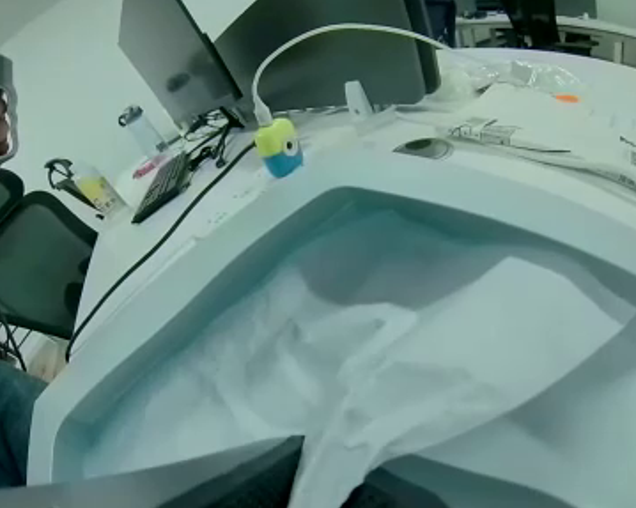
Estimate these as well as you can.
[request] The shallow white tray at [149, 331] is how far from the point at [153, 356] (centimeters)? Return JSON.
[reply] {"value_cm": 2.1}
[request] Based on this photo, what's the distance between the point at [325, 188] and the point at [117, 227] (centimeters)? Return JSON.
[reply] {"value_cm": 67.5}
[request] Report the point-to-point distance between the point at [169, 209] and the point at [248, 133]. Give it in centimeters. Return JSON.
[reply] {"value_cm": 31.7}
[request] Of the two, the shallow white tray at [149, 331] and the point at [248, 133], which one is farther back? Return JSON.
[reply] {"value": "point at [248, 133]"}
